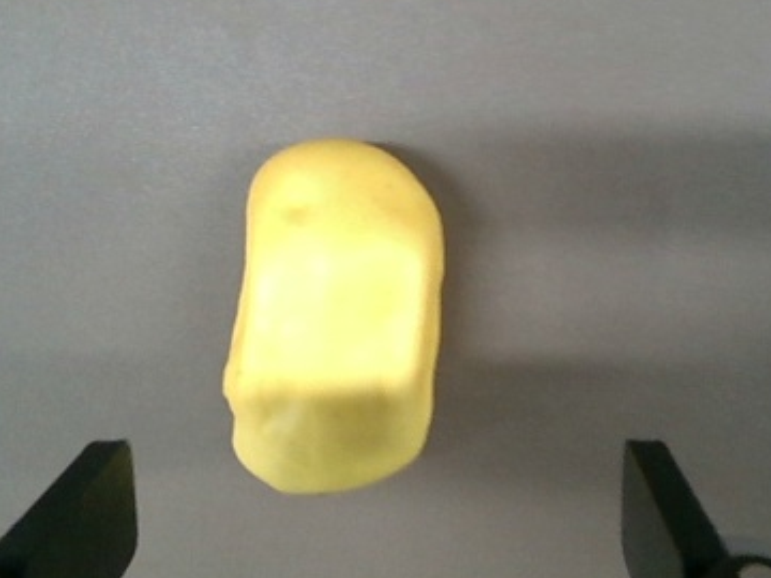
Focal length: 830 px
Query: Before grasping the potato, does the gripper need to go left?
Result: Yes
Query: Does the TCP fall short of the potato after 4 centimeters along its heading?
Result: No
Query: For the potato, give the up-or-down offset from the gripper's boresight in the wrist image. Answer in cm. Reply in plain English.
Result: 3.0 centimeters up in the wrist view.
